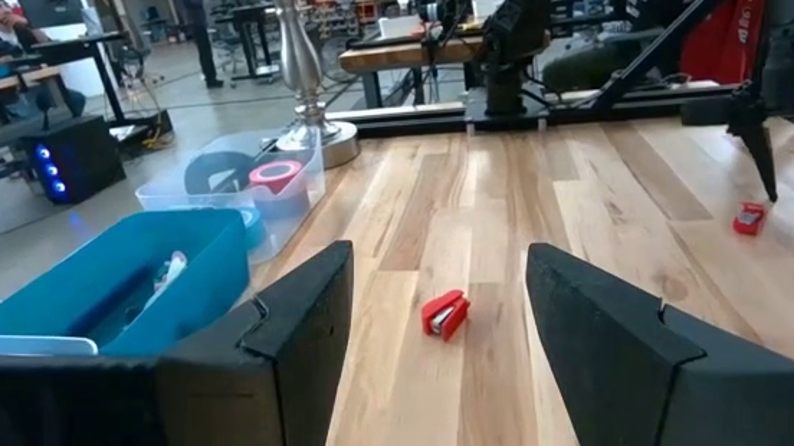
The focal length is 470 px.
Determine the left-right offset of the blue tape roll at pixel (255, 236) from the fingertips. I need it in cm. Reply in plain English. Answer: The lateral offset of the blue tape roll at pixel (255, 236) from the gripper fingertips is 15.4 cm to the left.
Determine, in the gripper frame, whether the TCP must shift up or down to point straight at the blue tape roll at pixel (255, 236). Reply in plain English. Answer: To aim directly at the blue tape roll at pixel (255, 236), the end effector must shift, in its own frame, down.
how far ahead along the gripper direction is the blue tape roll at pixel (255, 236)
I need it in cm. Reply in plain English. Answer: The forward offset of the blue tape roll at pixel (255, 236) from the gripper's fingertips along the gripper's axis is 31.8 cm.
